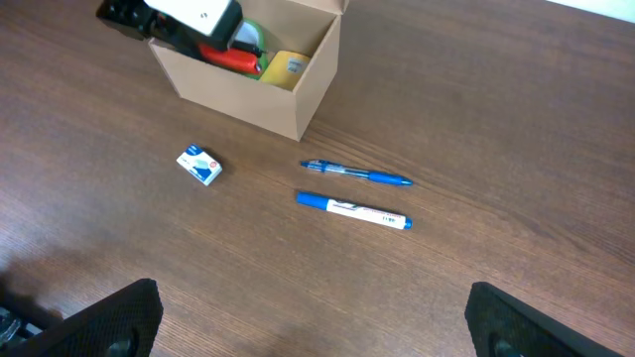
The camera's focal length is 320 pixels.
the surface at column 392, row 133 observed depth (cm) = 44
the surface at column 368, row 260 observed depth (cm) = 37
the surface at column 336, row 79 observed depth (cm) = 48
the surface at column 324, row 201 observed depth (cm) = 39
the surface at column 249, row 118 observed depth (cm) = 44
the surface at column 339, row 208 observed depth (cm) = 39
